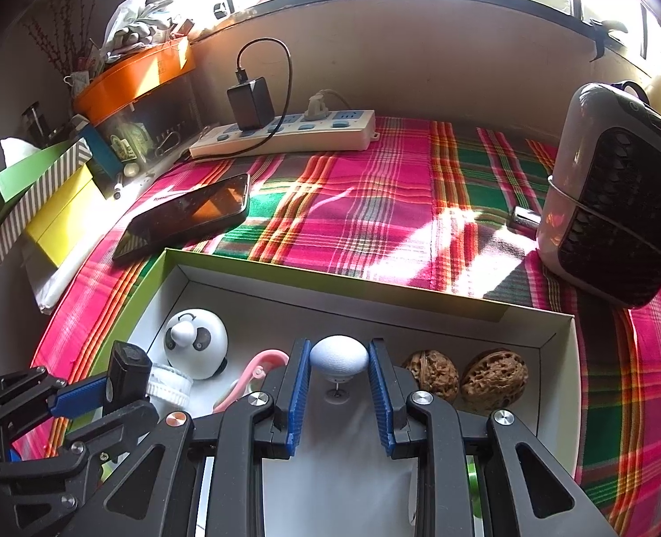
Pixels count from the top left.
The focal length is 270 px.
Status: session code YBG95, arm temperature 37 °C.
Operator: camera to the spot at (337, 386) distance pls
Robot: 123 mm
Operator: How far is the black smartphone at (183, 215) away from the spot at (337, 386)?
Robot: 211 mm
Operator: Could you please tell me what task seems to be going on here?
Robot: Gripping a small white ball
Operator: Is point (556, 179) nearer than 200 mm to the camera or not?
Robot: yes
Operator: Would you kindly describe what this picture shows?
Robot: A black gripper with blue pads reaches into a shallow box of small items, including walnuts and a round white ball, on a bright plaid tablecloth with a phone and a power strip behind it.
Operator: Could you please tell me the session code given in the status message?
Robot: The session code is YBG95.
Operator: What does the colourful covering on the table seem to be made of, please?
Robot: It seems to be made of woven fabric.
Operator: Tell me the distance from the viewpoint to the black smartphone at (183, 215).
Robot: 232 mm
